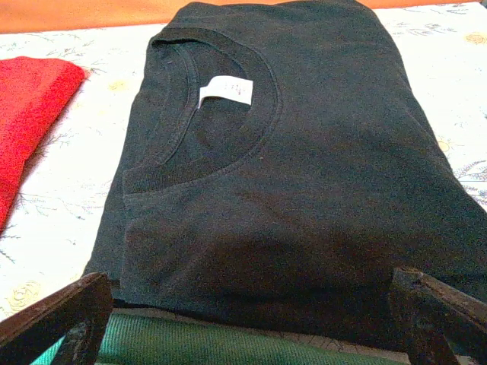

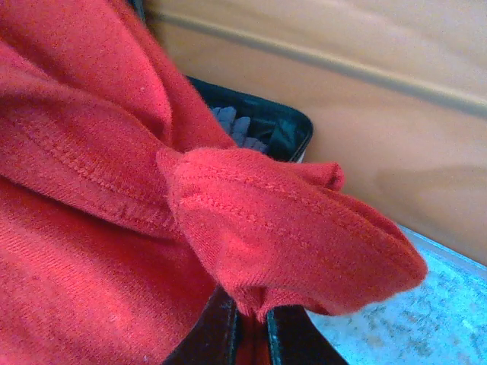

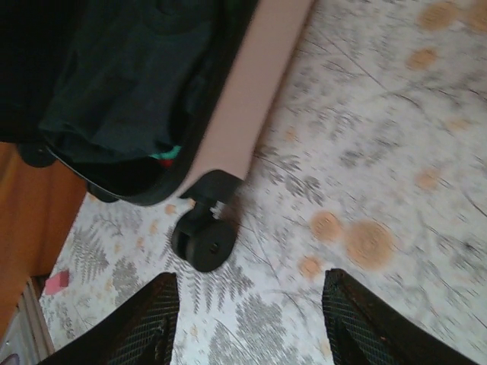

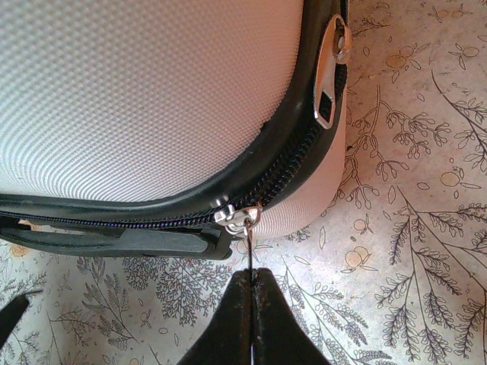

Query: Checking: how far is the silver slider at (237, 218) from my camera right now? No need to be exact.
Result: 9 cm.
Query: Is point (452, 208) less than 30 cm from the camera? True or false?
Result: True.
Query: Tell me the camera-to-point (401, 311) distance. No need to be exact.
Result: 15 cm.
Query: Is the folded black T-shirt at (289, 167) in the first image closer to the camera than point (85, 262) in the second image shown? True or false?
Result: False.
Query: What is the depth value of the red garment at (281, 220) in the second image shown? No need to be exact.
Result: 8 cm.
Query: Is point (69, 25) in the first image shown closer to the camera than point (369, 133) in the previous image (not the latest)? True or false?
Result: False.
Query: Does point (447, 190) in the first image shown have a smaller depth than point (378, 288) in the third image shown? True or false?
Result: True.
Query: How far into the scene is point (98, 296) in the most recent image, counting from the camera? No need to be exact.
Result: 23 cm.
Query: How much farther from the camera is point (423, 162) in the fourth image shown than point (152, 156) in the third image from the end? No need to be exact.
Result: 6 cm.
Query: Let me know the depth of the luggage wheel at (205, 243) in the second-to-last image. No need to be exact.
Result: 29 cm.
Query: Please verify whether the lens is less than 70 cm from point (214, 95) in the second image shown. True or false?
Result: True.
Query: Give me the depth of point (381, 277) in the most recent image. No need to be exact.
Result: 16 cm.
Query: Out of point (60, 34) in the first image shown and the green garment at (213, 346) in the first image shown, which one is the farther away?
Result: Point (60, 34) in the first image shown.
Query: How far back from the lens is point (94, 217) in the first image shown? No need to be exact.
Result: 20 cm.
